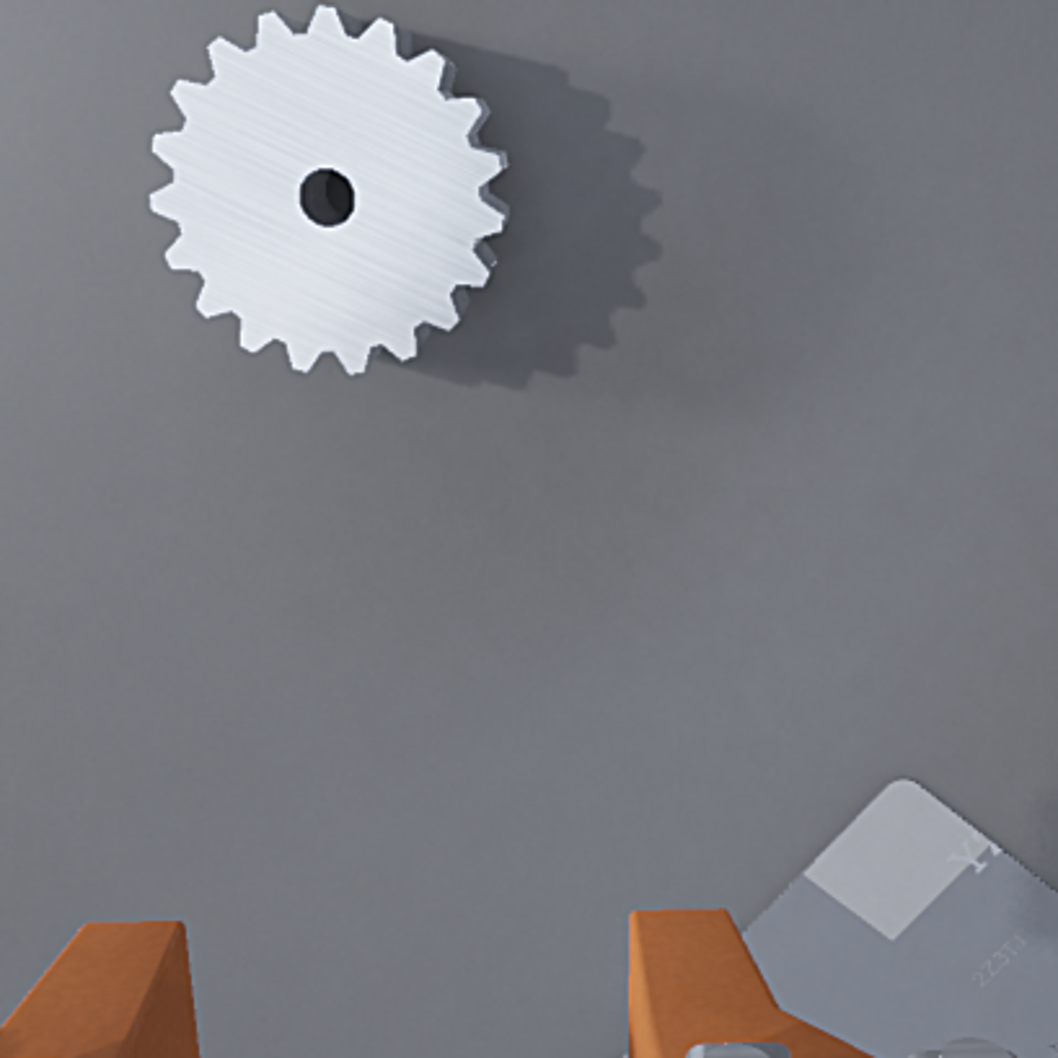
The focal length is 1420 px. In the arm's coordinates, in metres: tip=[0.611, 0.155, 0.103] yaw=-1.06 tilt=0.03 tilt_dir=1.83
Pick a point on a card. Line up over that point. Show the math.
Card: pixel (904, 958)
Going straight down, the gripper lands at: (484, 628)
Offset right in the picture ~ 0.065 m
Offset up in the picture ~ -0.055 m
Picture right, in the arm's axes = (cos(yaw), sin(yaw)) = (cos(-1.06), sin(-1.06)) = (0.489, -0.872)
Picture up, in the arm's axes = (-sin(yaw), cos(yaw)) = (0.872, 0.489)
Move = offset right * picture right + offset up * picture up = 0.065 * (0.489, -0.872) + (-0.055) * (0.872, 0.489) = (-0.016, -0.084) m
Goal = tip + move = (0.611, 0.155) + (-0.016, -0.084) = (0.595, 0.071) m
Length of the move = sqrt((-0.016)**2 + (-0.084)**2) = 0.086 m
Lined up already (within 0.02 m)? 0.086 >= 0.02, so no
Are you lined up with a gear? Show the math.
Gear: pixel (285, 210)
Going straight down, the gripper lands at: (484, 628)
Offset right in the picture ~ -0.020 m
Offset up in the picture ~ 0.058 m
Picture right, in the arm's axes = (cos(yaw), sin(yaw)) = (cos(-1.06), sin(-1.06)) = (0.489, -0.872)
Picture up, in the arm's axes = (-sin(yaw), cos(yaw)) = (0.872, 0.489)
Move = offset right * picture right + offset up * picture up = -0.020 * (0.489, -0.872) + 0.058 * (0.872, 0.489) = (0.041, 0.046) m
Goal = tip + move = (0.611, 0.155) + (0.041, 0.046) = (0.652, 0.201) m
Length of the move = sqrt(0.041**2 + 0.046**2) = 0.062 m
Lined up (within 0.02 m)? 0.062 >= 0.02, so no
